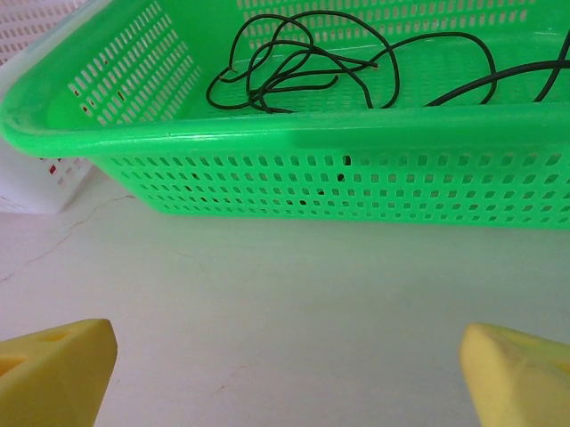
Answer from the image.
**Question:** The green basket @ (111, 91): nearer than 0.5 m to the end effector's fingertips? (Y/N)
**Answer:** Y

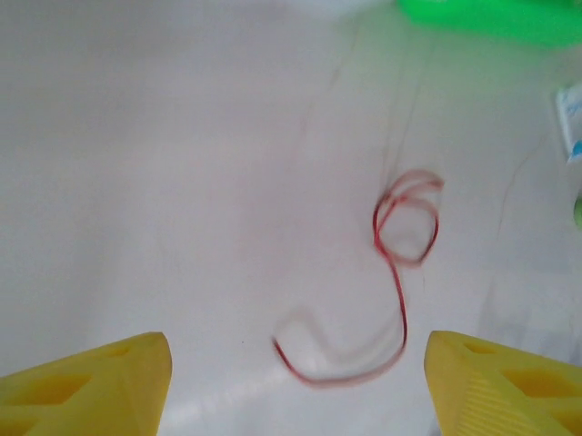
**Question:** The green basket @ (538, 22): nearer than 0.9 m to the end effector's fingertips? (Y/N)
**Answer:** Y

